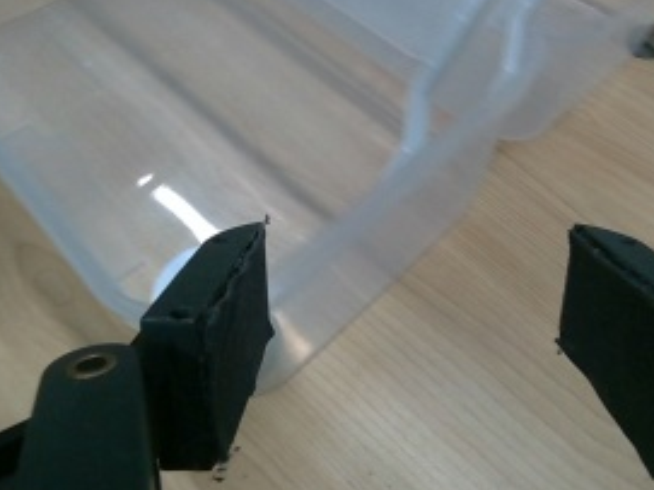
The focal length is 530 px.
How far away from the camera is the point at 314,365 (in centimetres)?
23.6

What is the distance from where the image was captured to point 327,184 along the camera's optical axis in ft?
0.94

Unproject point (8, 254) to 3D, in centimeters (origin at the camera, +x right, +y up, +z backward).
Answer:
(-15.4, -0.4, -26.8)

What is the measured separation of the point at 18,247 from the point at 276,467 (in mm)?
167

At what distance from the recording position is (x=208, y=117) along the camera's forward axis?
1.021ft

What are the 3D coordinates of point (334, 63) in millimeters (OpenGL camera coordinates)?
(5, 117, -334)

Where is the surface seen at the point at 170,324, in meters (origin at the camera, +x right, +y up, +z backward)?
(-0.020, -0.010, -0.071)

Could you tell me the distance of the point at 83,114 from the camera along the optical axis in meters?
0.31

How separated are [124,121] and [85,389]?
0.904 feet

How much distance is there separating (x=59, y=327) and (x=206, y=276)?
19.7 centimetres

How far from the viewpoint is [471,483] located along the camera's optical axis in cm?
21.0

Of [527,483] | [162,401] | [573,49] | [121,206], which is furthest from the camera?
[573,49]

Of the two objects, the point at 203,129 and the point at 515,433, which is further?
the point at 203,129

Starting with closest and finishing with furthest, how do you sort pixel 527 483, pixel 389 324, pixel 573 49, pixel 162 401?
pixel 162 401 → pixel 527 483 → pixel 389 324 → pixel 573 49

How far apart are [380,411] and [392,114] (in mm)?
173

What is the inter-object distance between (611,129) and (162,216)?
0.870 ft

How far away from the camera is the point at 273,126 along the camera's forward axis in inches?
12.09

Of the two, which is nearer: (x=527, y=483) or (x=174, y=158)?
(x=527, y=483)

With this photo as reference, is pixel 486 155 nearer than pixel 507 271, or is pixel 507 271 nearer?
pixel 507 271

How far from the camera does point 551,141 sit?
0.30 m

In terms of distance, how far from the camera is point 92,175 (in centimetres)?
29.1

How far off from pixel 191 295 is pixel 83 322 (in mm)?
196

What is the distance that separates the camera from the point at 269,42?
345 mm
